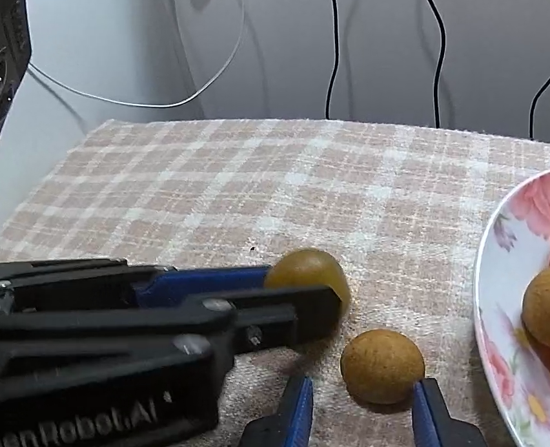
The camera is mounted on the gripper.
the small brown rough fruit at 383,365 depth from viewpoint (m): 0.12
point 91,318 depth value (m): 0.08
the flowered plate at 491,293 depth from viewpoint (m): 0.11
point 206,14 depth (from camera) (m): 0.45
